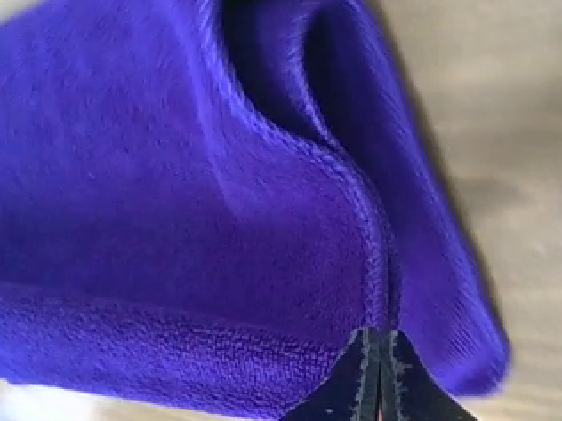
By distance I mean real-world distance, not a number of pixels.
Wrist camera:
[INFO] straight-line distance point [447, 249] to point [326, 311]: 1.6 inches
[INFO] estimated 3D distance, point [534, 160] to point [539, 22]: 1.3 inches
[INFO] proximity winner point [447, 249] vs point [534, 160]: point [534, 160]
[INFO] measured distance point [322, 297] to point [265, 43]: 2.9 inches
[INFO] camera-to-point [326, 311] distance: 8.3 inches
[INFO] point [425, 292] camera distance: 8.1 inches
